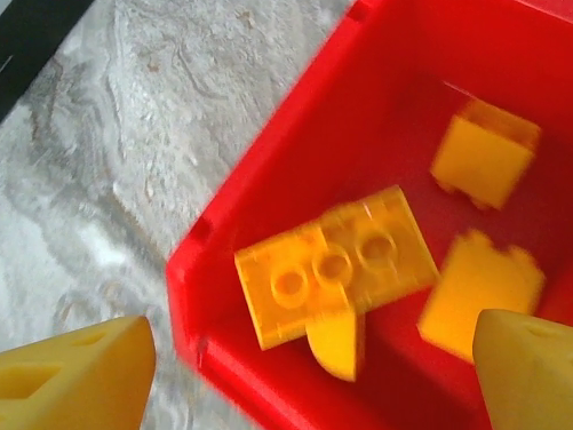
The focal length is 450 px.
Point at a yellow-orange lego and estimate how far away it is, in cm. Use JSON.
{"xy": [484, 277], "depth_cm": 16.0}
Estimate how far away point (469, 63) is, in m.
0.18
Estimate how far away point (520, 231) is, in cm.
18.9
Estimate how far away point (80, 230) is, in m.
0.25
